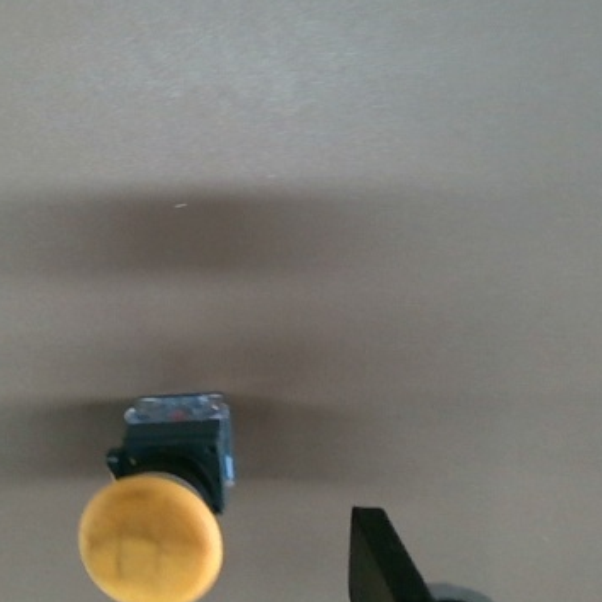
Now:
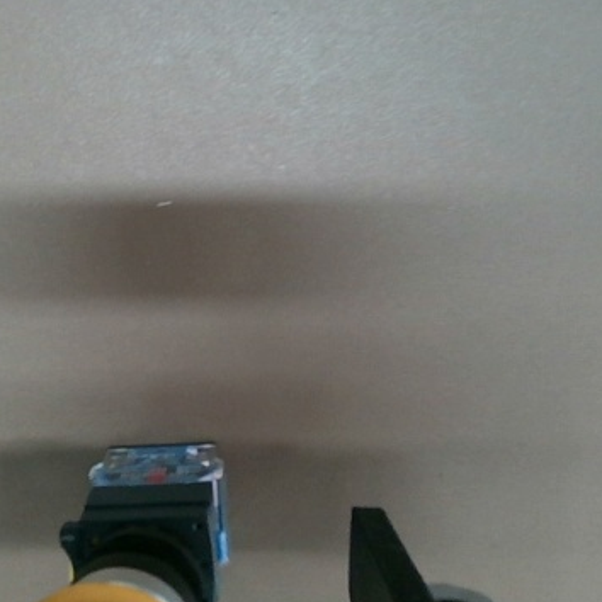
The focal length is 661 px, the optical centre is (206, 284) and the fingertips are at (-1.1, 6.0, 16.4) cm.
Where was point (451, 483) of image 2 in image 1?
[408, 423]
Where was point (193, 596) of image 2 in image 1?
[208, 496]
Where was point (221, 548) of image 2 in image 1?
[228, 470]
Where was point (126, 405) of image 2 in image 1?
[154, 363]
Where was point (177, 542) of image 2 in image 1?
[195, 459]
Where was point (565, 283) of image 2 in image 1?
[498, 264]
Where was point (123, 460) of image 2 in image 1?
[150, 405]
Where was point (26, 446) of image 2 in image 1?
[75, 396]
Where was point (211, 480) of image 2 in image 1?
[220, 418]
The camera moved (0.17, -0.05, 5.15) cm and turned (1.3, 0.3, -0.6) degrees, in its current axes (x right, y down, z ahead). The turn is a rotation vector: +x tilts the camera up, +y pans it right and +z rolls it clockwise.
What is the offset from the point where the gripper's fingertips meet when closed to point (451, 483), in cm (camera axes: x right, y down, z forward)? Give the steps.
Match in image 1: (408, 423)
Lens distortion: small
Without the rotation = (408, 423) rotated by (-1.3, -0.3, 0.6) degrees = (404, 441)
Parallax in x = 404 − 451 = -47 px
Pixels from centre = 404 − 206 = 198 px
Depth = (focal length × move right − pixels from centre × move ahead) ÷ parallax = (661 × 0.17 − 198 × 5.15) ÷ (-47) = (112.37 − 1019.7) ÷ (-47) = -907.33 ÷ (-47) = 19.3 cm
Right of the camera = (x − centre x) × depth ÷ focal length = (451 − 206) × 19.3 ÷ 661 = 7.2 cm
Down from the camera = (y − centre y) × depth ÷ focal length = (483 − 284) × 19.3 ÷ 661 = 5.8 cm
Offset = (right, down, depth) − fingertips = (7.2, 5.8, 19.3) − (-1.1, 6.0, 16.4) = (8.3, -0.2, 2.9) cm
Between the fingers? no
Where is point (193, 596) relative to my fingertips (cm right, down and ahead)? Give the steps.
Match in image 1: (208, 496)
Lens distortion: small
Without the rotation = (208, 496) rotated by (-1.3, -0.3, 0.6) degrees = (202, 513)
Parallax in y = 513 − 596 = -83 px
Pixels from centre = 513 − 284 = 229 px
Depth = (focal length × move down − pixels from centre × move ahead) ÷ parallax = (661 × (-0.05) − 229 × 5.15) ÷ (-83) = (-33.05 − 1179.35) ÷ (-83) = -1212.4 ÷ (-83) = 14.6 cm
Right of the camera = (x − centre x) × depth ÷ focal length = (193 − 206) × 14.6 ÷ 661 = -0.3 cm
Down from the camera = (y − centre y) × depth ÷ focal length = (596 − 284) × 14.6 ÷ 661 = 6.9 cm
Offset = (right, down, depth) − fingertips = (-0.3, 6.9, 14.6) − (-1.1, 6.0, 16.4) = (0.8, 0.9, -1.8) cm
Between the fingers? yes
